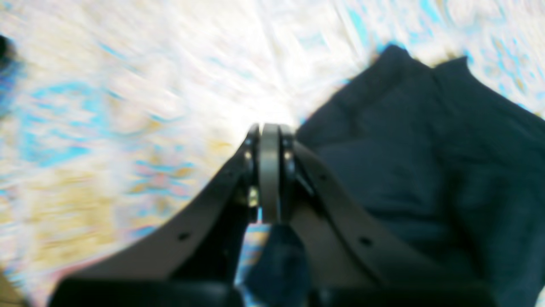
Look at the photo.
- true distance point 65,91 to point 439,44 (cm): 38
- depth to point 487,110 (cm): 22
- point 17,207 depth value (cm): 21
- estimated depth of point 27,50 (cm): 25
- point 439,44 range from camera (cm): 23
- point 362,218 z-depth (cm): 6
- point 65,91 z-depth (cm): 23
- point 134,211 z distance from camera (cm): 20
